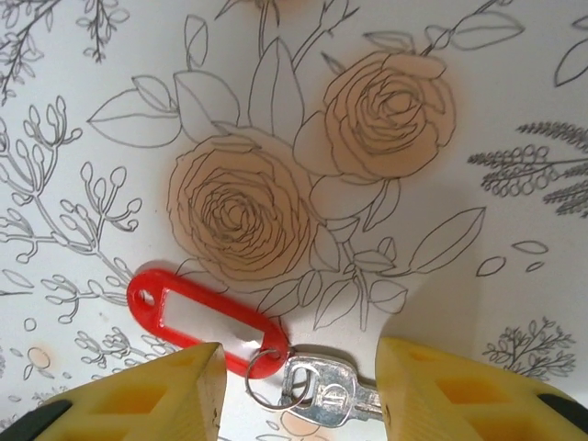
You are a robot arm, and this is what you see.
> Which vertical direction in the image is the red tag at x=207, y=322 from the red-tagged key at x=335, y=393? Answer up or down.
up
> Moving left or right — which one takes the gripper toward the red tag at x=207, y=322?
left
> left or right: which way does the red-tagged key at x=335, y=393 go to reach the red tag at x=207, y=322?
left
